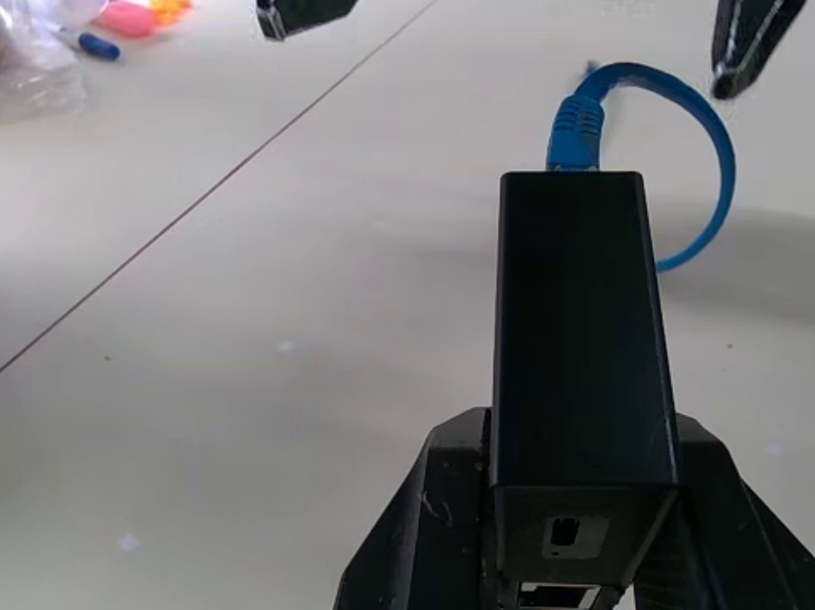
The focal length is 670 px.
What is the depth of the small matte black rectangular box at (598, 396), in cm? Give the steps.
Real size: about 1.9 cm
Endpoints: (493, 396), (671, 396)
Size in the image = 671 - 493 = 178 px
Distance = focal length * real size / size in the image = 670 * 1.9 / 178 = 7.2 cm
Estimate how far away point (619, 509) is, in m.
0.07
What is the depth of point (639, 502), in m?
0.07
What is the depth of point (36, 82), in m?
0.41
